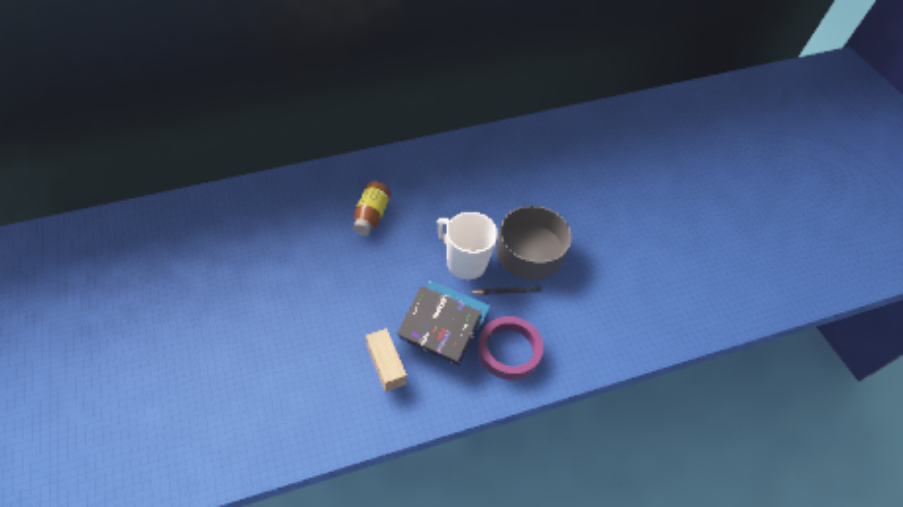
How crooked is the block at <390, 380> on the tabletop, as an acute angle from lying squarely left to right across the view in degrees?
66°
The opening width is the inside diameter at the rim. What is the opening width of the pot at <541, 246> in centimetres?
12 cm
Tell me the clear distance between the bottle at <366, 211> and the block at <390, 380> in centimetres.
20 cm
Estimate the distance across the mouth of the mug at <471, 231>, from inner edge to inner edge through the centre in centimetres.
8 cm
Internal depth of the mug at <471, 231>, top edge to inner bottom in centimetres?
9 cm
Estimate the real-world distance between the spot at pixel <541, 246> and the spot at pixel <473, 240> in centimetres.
12 cm
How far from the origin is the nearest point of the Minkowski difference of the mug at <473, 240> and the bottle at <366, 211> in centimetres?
11 cm
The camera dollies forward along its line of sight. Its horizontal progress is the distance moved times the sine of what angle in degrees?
36°
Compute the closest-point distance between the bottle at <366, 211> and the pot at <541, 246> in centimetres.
21 cm
